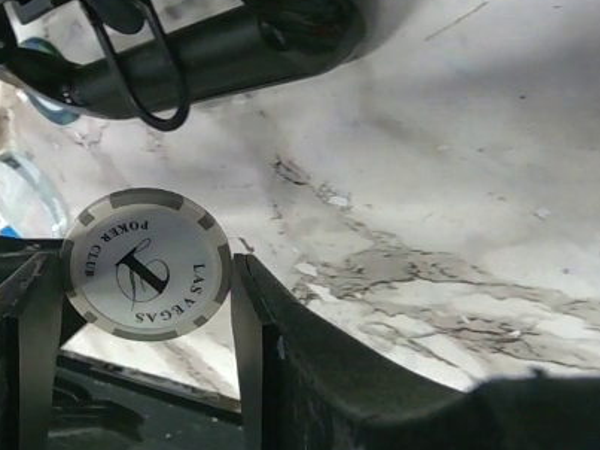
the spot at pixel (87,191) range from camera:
29.9cm
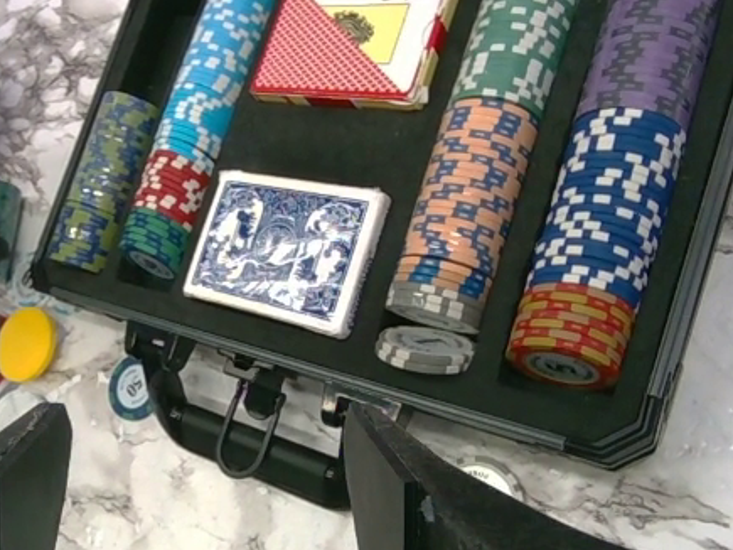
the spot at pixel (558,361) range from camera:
28.3cm
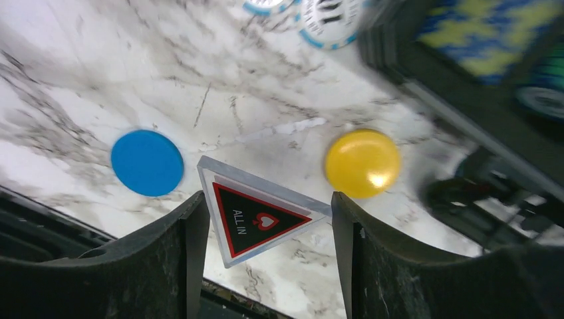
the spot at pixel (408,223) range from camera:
22.0cm
